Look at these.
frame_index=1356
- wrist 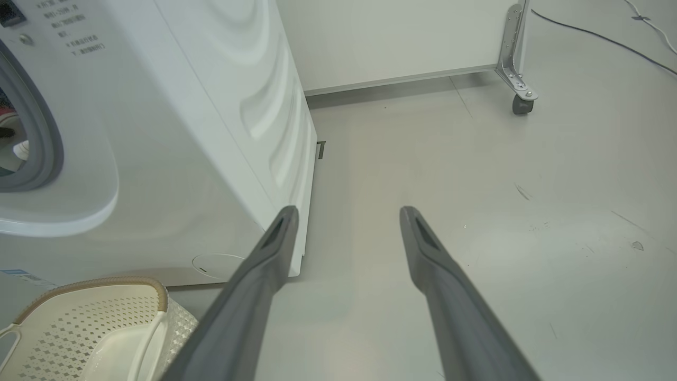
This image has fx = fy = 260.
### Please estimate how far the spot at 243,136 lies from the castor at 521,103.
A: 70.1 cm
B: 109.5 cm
A: 70.1 cm

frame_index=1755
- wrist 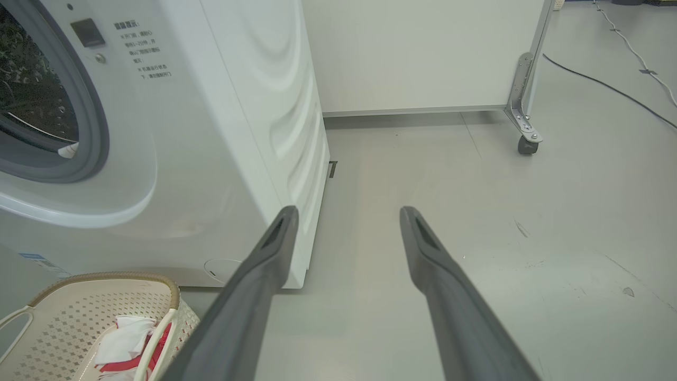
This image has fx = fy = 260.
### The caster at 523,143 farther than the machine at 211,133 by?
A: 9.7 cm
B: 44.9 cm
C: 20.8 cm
B: 44.9 cm

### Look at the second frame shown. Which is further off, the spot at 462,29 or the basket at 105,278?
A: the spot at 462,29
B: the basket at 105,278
A: the spot at 462,29

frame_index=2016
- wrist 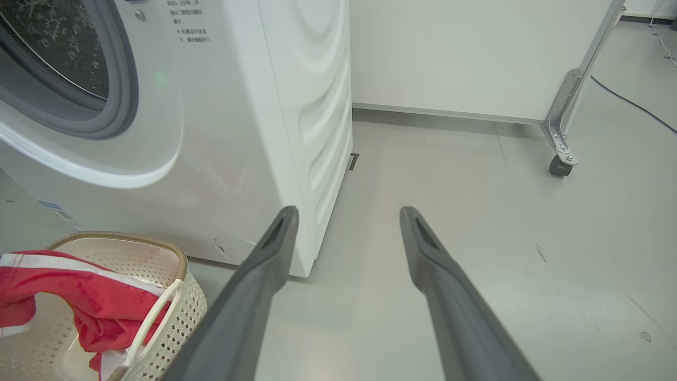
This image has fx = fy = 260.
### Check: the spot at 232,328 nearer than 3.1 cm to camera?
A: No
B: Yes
A: No

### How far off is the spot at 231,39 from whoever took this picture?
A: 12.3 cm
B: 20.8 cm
B: 20.8 cm

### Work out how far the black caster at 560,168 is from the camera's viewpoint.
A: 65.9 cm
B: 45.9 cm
A: 65.9 cm

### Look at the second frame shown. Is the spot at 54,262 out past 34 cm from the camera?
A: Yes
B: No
A: Yes

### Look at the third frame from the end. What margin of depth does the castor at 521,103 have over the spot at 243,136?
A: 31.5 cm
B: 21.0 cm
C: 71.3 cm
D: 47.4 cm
A: 31.5 cm

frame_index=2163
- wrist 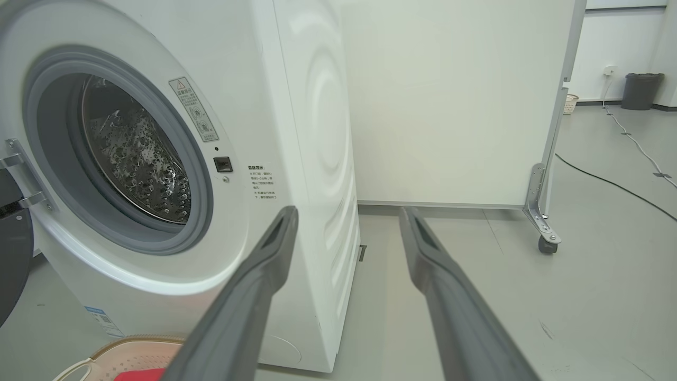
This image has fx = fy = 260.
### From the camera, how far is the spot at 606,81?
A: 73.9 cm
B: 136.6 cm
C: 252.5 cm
C: 252.5 cm

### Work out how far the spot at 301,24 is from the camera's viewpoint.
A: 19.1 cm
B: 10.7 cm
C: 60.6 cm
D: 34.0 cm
D: 34.0 cm

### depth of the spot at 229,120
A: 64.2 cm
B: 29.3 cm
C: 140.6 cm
B: 29.3 cm

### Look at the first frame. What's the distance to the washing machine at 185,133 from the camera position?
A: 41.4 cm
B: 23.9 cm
B: 23.9 cm

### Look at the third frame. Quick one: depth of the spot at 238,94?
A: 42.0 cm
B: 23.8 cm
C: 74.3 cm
B: 23.8 cm

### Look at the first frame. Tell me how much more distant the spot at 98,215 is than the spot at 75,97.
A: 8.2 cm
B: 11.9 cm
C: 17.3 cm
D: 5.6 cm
B: 11.9 cm

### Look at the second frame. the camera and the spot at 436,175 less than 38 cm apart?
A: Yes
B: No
B: No

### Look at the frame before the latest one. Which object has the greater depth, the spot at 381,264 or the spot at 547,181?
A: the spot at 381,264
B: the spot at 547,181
B: the spot at 547,181

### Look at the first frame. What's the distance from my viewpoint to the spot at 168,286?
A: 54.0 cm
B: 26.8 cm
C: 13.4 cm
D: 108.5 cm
A: 54.0 cm

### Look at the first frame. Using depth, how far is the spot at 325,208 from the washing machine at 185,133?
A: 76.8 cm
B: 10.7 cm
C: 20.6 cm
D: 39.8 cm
D: 39.8 cm

